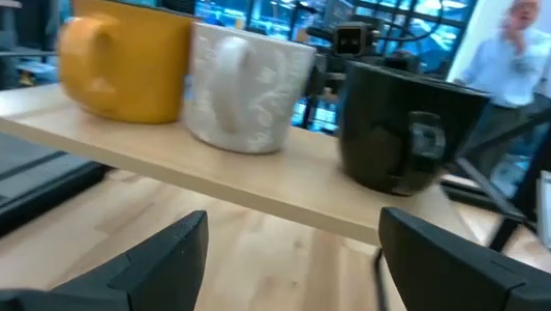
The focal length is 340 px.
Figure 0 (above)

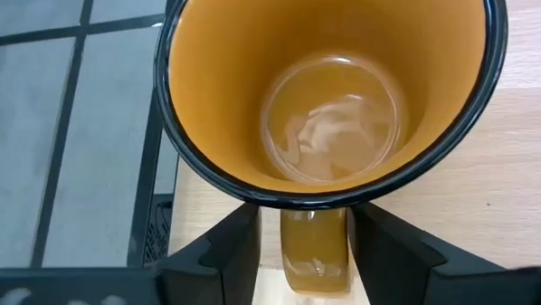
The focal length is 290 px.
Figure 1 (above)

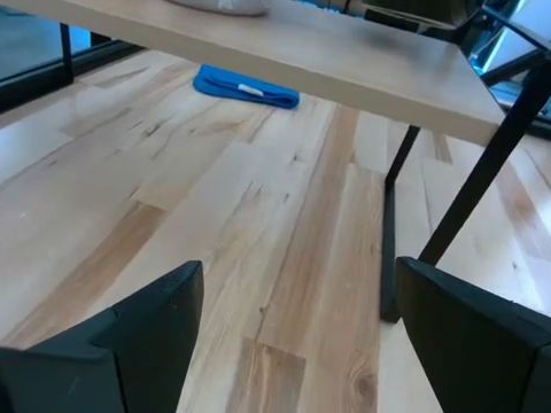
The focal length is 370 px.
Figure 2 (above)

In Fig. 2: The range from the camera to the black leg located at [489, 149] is 17.8 cm.
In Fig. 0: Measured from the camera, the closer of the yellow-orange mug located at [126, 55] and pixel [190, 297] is pixel [190, 297].
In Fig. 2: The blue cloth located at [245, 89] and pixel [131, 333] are 48.4 cm apart.
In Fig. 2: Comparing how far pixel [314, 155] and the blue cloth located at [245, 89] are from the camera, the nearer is pixel [314, 155].
